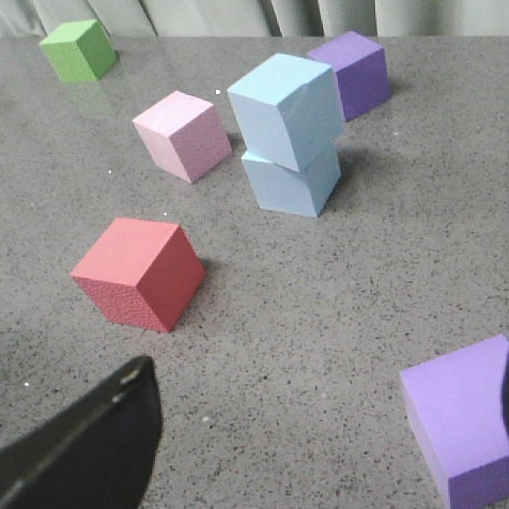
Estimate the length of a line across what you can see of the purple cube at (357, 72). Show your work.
Real size ≈ 8.0 cm
Endpoints: (337, 38), (376, 104)
Apparent size = √((376 − 337)² + (104 − 38)²) = 77 px
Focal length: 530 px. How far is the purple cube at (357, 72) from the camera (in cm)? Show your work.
Depth = focal length × real size ÷ apparent size = 530 × 8.0 ÷ 77 = 55.1 cm
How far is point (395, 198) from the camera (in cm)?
46.6
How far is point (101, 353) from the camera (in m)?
0.410
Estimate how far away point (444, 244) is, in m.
0.419
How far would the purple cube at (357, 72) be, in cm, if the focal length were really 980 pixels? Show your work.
Depth = focal length × real size ÷ apparent size = 980 × 8.0 ÷ 77 = 101.8 cm
